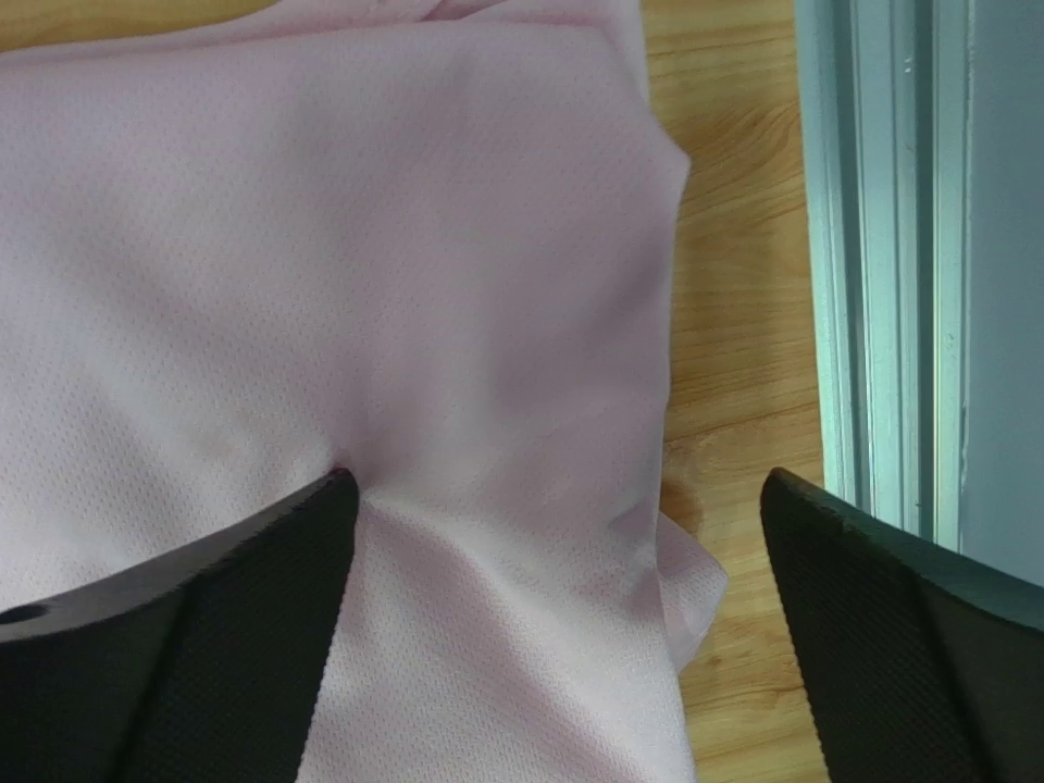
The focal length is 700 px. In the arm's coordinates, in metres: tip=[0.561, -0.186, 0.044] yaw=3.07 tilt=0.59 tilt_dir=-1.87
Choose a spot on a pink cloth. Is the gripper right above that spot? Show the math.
Pink cloth: at (276, 235)
Spot straight below the gripper: (551, 436)
Offset right in the picture: about -0.057 m
Offset up in the picture: about 0.049 m
Picture right, in the arm's axes = (cos(yaw), sin(yaw)) = (cos(3.07), sin(3.07)) = (-0.997, 0.072)
Picture up, in the arm's axes = (-sin(yaw), cos(yaw)) = (-0.072, -0.997)
Move = offset right * picture right + offset up * picture up = -0.057 * (-0.997, 0.072) + 0.049 * (-0.072, -0.997) = (0.053, -0.053) m
Target = tip + move = (0.561, -0.186) + (0.053, -0.053) = (0.614, -0.239) m
Distance to move = sqrt(0.053^2 + (-0.053)^2) = 0.075 m
Lined up (within 0.02 m)? 0.075 >= 0.02, so no
